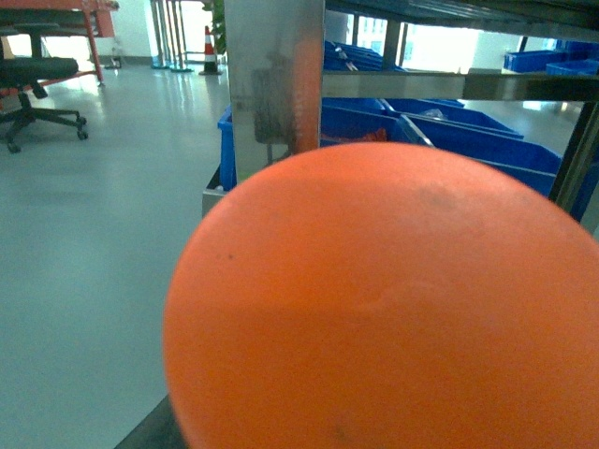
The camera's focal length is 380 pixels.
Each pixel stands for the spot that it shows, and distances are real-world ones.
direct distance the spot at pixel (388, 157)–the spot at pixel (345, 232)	2 cm.
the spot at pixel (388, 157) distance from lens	8 cm.
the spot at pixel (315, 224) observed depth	7 cm.
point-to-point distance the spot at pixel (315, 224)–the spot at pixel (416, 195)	2 cm.
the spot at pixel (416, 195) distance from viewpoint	7 cm.
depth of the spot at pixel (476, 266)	6 cm.
